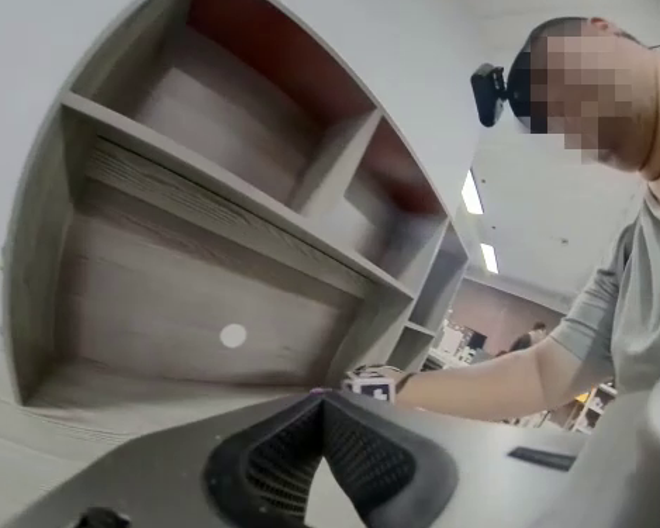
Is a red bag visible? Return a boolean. False
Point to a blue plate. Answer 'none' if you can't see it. none
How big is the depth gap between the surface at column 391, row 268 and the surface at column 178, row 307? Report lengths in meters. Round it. 0.26 metres
